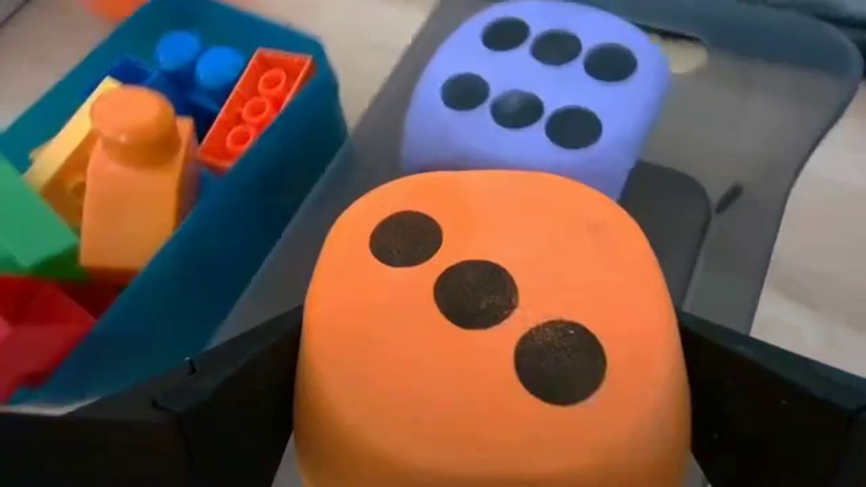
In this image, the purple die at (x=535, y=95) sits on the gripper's right.
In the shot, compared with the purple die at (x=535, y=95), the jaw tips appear lower.
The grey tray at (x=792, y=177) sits 18.9cm from the gripper's fingertips.
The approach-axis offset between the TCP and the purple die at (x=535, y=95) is 5.4cm.
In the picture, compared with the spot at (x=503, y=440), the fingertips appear higher.
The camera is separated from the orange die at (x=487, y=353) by 7.7cm.
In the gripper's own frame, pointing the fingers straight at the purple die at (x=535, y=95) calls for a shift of 2.2cm to the right and 5.2cm up.
